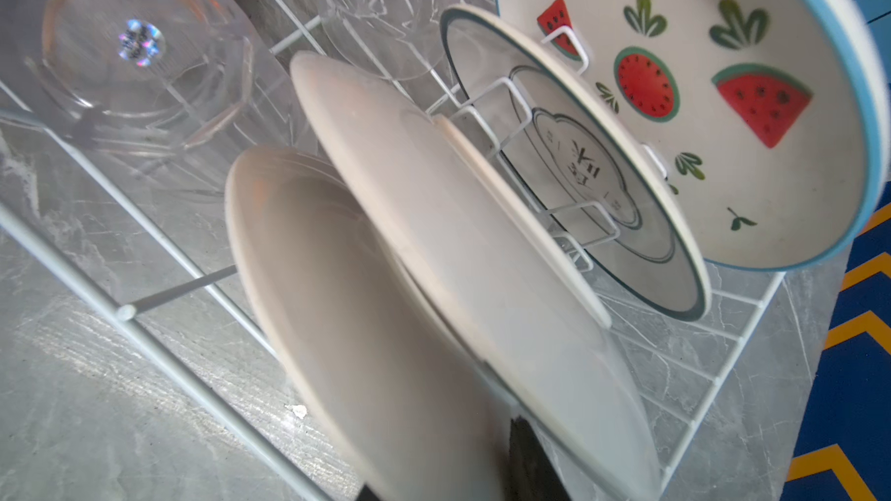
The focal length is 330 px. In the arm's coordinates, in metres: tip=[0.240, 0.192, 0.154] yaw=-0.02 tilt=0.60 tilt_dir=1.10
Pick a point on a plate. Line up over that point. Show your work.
Plate: at (737, 73)
Where the gripper would land: (399, 338)
Offset right in the picture ≈ 0.105 m
Offset up in the picture ≈ 0.111 m
Picture right, in the arm's axes = (cos(yaw), sin(yaw)) = (cos(-0.02), sin(-0.02)) = (1.000, -0.020)
Picture up, in the arm's axes = (-sin(yaw), cos(yaw)) = (0.020, 1.000)
Move = offset right · picture right + offset up · picture up = 0.105 · (1.000, -0.020) + 0.111 · (0.020, 1.000) = (0.107, 0.109) m
New position = tip + move = (0.240, 0.192) + (0.107, 0.109) = (0.347, 0.301) m
Distance to move = √(0.107² + 0.109²) = 0.153 m
Lined up to begin with (within 0.02 m)? 0.153 ≥ 0.02, so no
